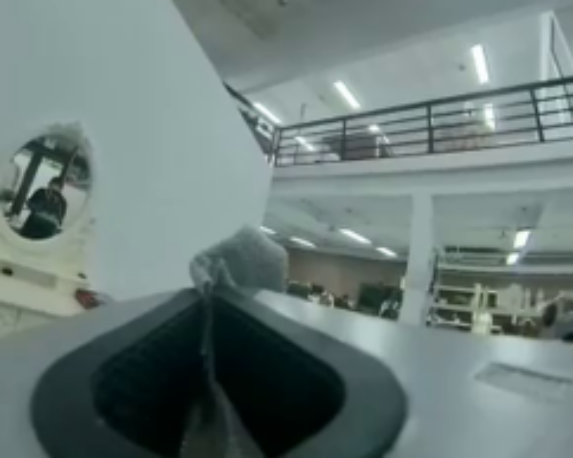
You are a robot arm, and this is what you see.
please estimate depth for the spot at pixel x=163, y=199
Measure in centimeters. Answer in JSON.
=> {"estimate_cm": 186}
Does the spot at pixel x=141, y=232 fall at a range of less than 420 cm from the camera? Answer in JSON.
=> {"estimate": true}
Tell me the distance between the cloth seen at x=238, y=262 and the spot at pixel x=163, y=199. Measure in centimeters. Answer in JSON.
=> {"estimate_cm": 191}
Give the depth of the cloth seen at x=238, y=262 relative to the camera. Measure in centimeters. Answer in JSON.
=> {"estimate_cm": 13}
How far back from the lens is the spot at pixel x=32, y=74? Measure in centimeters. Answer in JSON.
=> {"estimate_cm": 102}
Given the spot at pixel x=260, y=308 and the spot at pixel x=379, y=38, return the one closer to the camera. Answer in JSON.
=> {"estimate": "spot at pixel x=260, y=308"}
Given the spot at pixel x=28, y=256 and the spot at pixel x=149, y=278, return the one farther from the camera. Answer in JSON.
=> {"estimate": "spot at pixel x=149, y=278"}
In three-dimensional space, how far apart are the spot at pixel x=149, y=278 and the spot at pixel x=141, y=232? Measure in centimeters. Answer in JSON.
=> {"estimate_cm": 32}
